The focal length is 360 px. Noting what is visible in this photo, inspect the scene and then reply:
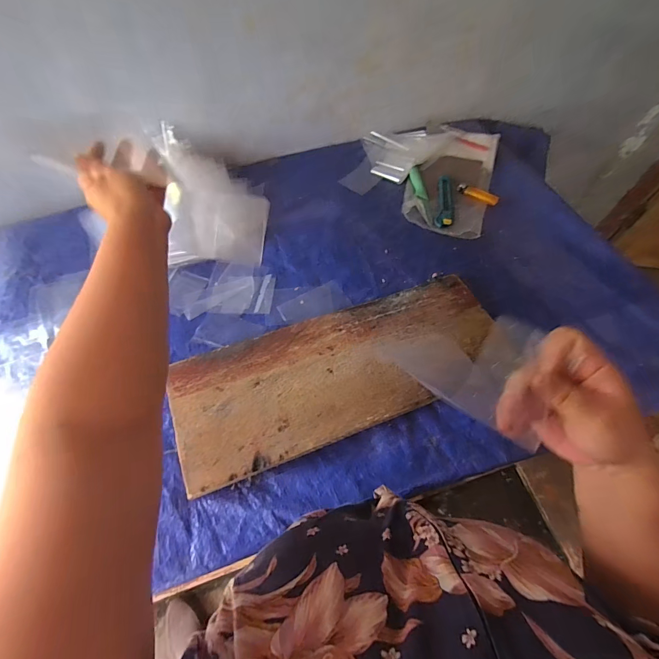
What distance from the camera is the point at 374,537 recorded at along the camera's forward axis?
0.27m

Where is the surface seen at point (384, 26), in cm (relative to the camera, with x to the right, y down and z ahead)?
(9.9, -54.8, 64.4)

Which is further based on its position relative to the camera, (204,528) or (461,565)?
(204,528)

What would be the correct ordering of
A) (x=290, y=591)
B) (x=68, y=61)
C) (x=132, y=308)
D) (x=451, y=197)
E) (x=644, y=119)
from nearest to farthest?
(x=290, y=591) → (x=132, y=308) → (x=68, y=61) → (x=451, y=197) → (x=644, y=119)

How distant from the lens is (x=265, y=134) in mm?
719

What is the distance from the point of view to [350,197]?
71.6 cm

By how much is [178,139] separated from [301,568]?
0.73m

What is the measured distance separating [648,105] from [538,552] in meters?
1.38

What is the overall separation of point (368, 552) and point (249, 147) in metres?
0.73

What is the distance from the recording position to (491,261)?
633 mm

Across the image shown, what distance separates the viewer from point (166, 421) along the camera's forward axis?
0.49 metres

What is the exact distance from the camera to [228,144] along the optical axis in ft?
2.33

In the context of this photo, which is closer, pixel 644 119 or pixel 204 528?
pixel 204 528

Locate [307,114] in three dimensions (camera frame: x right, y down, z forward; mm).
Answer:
(-44, -432, 717)

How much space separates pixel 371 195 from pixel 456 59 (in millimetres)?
366

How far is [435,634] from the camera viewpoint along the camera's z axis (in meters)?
0.21

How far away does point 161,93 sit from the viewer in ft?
2.01

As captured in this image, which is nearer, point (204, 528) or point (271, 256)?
point (204, 528)

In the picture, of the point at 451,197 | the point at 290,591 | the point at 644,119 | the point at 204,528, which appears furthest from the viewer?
the point at 644,119

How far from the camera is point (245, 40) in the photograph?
599mm

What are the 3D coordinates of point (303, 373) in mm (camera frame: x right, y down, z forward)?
(-36, 62, 501)

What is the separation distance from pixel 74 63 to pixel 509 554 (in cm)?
81.5

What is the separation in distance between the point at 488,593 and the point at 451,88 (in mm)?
948
